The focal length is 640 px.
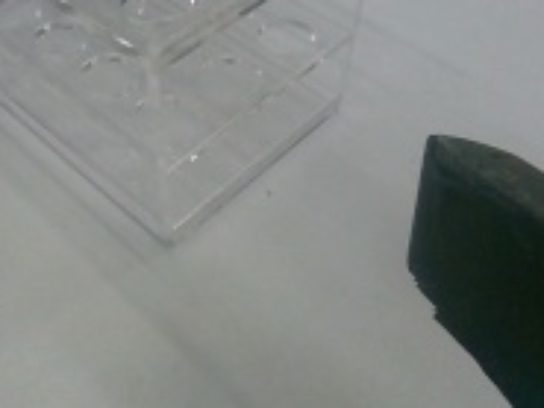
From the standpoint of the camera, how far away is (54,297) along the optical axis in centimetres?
17.2

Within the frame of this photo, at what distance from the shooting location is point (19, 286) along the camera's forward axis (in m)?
0.172

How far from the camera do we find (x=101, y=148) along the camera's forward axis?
7.58 inches

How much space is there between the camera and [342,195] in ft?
0.662

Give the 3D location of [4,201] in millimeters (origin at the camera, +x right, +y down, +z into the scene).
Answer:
(-84, -1, 189)

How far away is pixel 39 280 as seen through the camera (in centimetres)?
17.4

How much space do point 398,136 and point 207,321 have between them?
0.091 m

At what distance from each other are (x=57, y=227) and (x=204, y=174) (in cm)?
4.8

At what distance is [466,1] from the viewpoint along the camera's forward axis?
26.2 cm

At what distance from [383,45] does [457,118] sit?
41 millimetres

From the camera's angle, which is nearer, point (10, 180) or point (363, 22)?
point (10, 180)

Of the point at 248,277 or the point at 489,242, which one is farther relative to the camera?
the point at 248,277

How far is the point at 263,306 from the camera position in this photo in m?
0.177

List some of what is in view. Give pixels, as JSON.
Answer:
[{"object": "clear rack", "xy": [151, 10]}]

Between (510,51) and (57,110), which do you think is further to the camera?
(510,51)

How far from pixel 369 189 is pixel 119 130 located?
0.258ft

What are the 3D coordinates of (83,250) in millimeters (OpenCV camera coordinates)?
(-55, 14, 181)

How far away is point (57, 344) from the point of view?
16.4 cm
